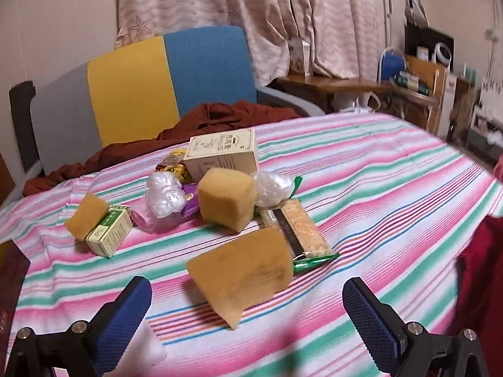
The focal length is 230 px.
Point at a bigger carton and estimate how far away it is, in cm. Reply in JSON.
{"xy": [225, 155], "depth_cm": 29.7}
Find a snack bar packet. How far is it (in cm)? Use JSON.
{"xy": [298, 228], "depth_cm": 24.0}
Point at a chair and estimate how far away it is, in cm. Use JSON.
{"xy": [143, 95], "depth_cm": 83.7}
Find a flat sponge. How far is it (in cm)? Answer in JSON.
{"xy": [244, 278], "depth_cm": 17.4}
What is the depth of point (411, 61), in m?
1.313
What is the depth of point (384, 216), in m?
0.262
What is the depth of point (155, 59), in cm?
79.4
